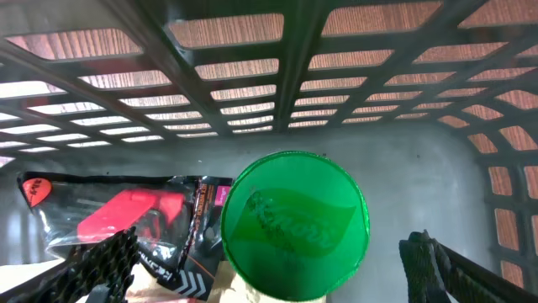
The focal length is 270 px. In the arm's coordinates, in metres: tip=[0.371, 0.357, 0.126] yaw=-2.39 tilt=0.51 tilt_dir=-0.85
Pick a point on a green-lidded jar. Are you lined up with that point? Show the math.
Green-lidded jar: at (296, 228)
Spot straight below the gripper: (266, 233)
Gap right in the picture ≈ 0.013 m
Gap up in the picture ≈ 0.002 m
Picture right, in the arm's axes = (cos(yaw), sin(yaw)) = (cos(-2.39), sin(-2.39)) = (-0.731, -0.683)
Picture up, in the arm's axes = (-sin(yaw), cos(yaw)) = (0.683, -0.731)
Move = gap right · picture right + gap up · picture up = 0.013 · (-0.731, -0.683) + 0.002 · (0.683, -0.731) = (-0.008, -0.010) m
Goal = tip + move = (0.371, 0.357) + (-0.008, -0.010) = (0.363, 0.347) m
Distance to move = √((-0.008)² + (-0.010)²) = 0.013 m
Lined up (within 0.02 m)? 0.013 < 0.02, so yes
